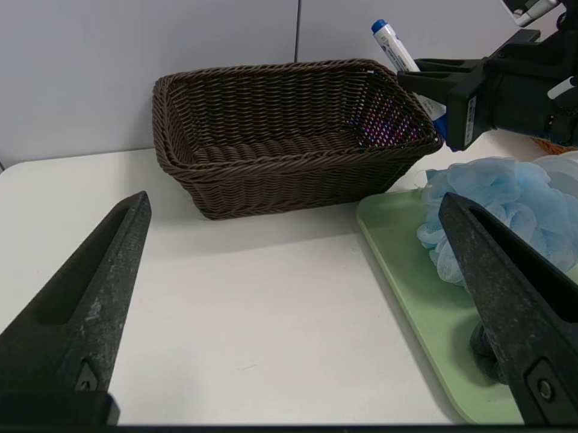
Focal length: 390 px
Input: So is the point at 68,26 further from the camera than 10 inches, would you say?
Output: yes
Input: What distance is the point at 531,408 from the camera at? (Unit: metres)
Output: about 0.084 metres
